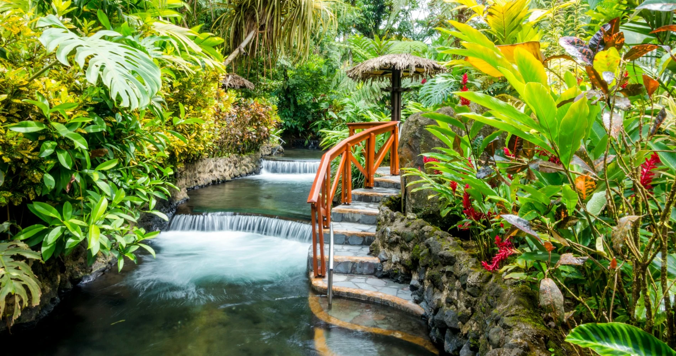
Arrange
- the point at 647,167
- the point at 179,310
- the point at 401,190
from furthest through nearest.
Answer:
the point at 401,190 → the point at 179,310 → the point at 647,167

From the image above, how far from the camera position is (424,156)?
3592mm

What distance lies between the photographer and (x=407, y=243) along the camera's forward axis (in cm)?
393

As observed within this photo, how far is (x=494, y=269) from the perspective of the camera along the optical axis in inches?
96.6

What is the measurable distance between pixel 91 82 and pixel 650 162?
252 cm

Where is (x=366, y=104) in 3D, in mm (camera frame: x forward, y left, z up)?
(11117, -767, 1991)

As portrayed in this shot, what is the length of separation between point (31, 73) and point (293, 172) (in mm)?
8943

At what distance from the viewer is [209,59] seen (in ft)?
11.8

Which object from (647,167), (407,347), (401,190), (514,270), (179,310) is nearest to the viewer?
(647,167)

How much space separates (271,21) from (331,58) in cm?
1114

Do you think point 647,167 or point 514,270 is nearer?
point 647,167

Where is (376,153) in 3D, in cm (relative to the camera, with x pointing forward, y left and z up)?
(762, -72, 45)

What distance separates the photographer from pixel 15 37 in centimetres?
261

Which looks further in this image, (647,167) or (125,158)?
(125,158)

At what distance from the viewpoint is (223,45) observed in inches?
329

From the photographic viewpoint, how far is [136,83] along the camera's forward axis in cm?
239

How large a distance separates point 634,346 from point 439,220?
2.52m

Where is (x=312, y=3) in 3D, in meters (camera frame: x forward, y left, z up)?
(6.90, 0.43, 2.93)

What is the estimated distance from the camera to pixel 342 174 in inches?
222

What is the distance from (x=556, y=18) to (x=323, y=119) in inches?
513

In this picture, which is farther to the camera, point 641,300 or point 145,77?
point 145,77

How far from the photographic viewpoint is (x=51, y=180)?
257 centimetres

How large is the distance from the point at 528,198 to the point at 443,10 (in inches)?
418
